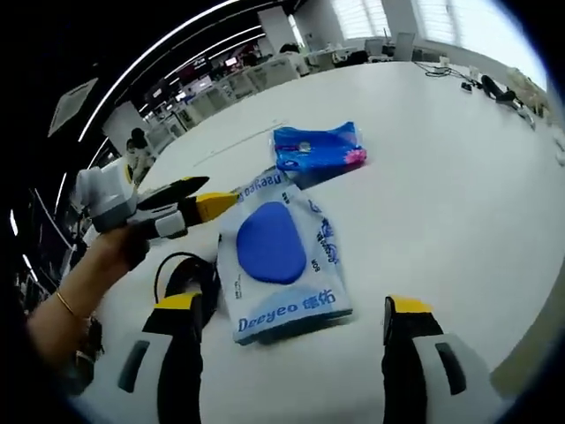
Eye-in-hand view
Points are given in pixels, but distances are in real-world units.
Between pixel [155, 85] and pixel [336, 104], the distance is 365.7 cm.
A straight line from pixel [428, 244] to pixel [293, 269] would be 14.2 cm long.
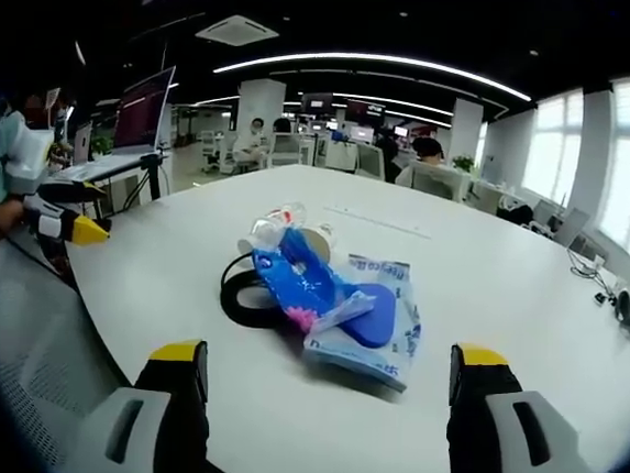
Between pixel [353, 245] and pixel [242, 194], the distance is 40.6 cm.
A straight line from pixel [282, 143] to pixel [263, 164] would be 44.6 cm long.
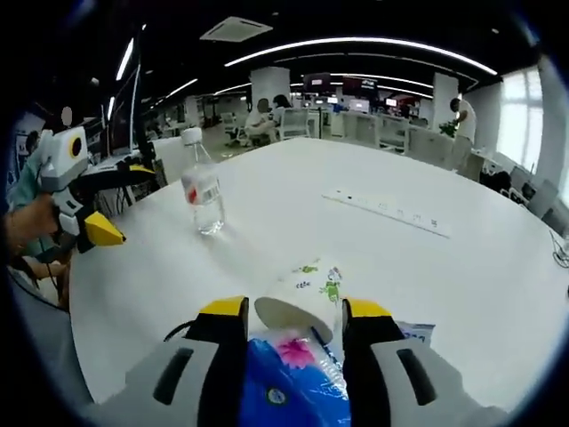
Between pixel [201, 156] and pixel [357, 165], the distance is 50.1 cm.
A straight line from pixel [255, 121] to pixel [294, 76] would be 322.8 cm long.
